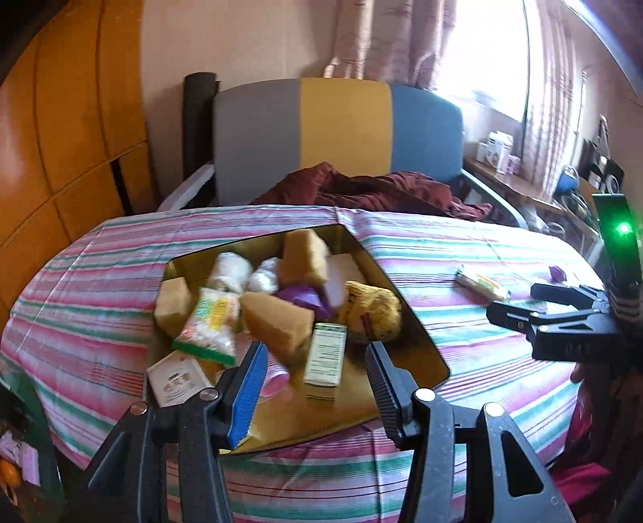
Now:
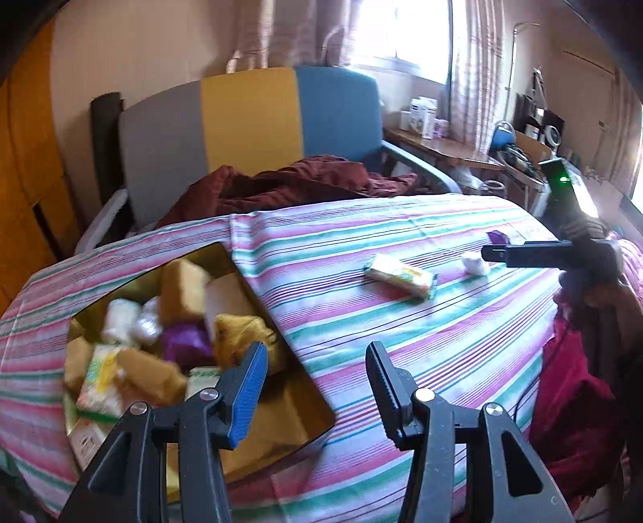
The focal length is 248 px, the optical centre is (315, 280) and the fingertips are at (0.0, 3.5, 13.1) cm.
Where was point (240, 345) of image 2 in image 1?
[372, 307]
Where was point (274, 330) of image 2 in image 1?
[401, 300]
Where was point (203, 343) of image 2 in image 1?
[322, 305]
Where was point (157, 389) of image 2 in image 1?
[292, 331]
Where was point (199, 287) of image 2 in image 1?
[323, 257]
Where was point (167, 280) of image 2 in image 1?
[290, 245]
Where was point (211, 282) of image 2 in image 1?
[330, 257]
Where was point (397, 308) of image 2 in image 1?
[479, 310]
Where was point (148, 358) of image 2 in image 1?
[285, 303]
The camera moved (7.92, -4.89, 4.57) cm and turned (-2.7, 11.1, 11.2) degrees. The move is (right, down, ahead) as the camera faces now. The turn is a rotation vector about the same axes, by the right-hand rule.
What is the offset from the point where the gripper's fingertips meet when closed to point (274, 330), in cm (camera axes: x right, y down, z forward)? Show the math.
In image 1: (401, 300)
Lens distortion: small
Corrected for the turn = (401, 300) rotated by (2.7, -11.1, -11.2) degrees = (351, 276)
Parallax in x = 351 - 274 = 77 px
Pixels from centre = 351 - 315 = 36 px
Depth = (focal length × move right - pixels from centre × move ahead) / parallax = (248 × 7.92 - 36 × 4.57) / 77 = (1964.16 - 164.52) / 77 = 1799.64 / 77 = 23.4 cm
Right of the camera ≈ -4.0 cm
Down from the camera ≈ 4.8 cm
From the fingertips = (right, down, depth) - fingertips = (-4.0, 4.8, 23.4) - (0.0, 3.5, 13.1) = (-4.0, 1.3, 10.3) cm
Between the fingers? no
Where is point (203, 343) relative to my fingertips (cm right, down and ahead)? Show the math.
In image 1: (322, 305)
Lens distortion: too large to triangulate
Depth by eye ≈ 24.4 cm
Right of the camera ≈ -12.2 cm
Down from the camera ≈ 6.9 cm
From the fingertips = (right, down, depth) - fingertips = (-12.2, 6.9, 24.4) - (0.0, 3.5, 13.1) = (-12.2, 3.4, 11.3) cm
Between the fingers? no
